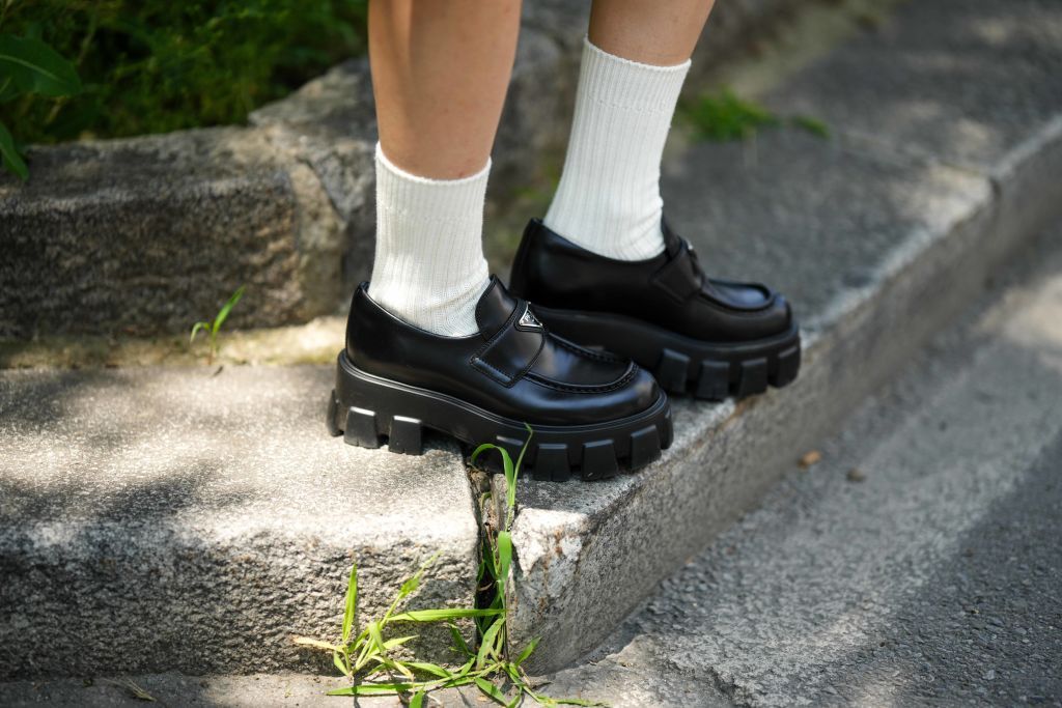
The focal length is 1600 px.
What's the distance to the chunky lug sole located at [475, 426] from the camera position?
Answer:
126.4 centimetres.
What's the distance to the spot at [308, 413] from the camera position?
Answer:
133.9 centimetres.
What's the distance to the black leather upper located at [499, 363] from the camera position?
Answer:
125.0 centimetres.
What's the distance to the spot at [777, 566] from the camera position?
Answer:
139.5 centimetres.
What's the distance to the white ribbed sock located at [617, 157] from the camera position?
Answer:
132.2 centimetres.
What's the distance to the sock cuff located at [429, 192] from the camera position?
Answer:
119.6 centimetres.
